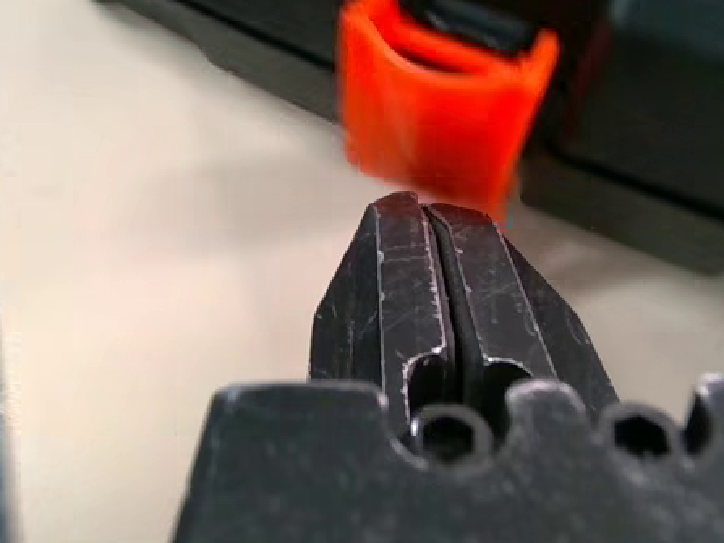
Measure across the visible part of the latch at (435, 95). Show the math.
Physical size ≈ 3.1 cm
Opposite edges: (338, 62), (532, 128)
Apparent size = √((532 - 338)² + (128 - 62)²) = 205 px
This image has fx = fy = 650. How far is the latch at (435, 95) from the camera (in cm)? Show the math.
Depth = focal length · physical size / apparent size = 650 · 3.1 / 205 = 9.8 cm
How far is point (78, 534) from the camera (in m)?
0.108
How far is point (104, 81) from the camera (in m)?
0.152
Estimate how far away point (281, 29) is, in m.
0.118
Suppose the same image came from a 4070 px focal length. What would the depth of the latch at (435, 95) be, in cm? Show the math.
Depth = focal length · physical size / apparent size = 4070 · 3.1 / 205 = 61.5 cm
